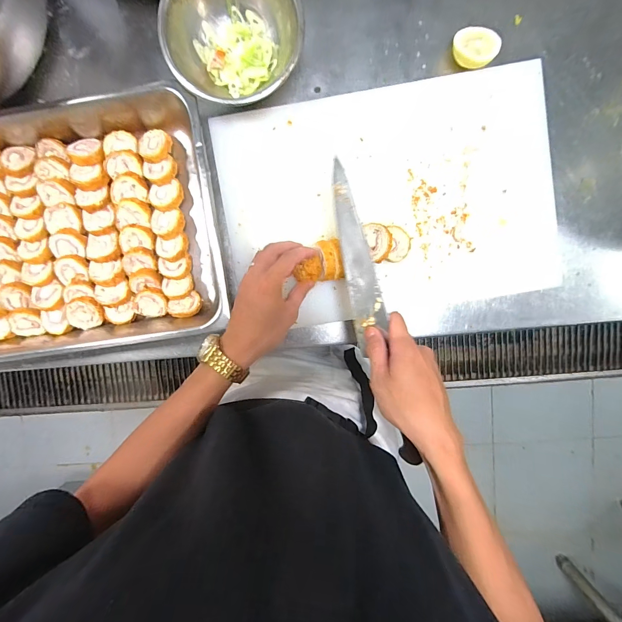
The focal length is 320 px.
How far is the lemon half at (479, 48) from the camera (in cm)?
43.2
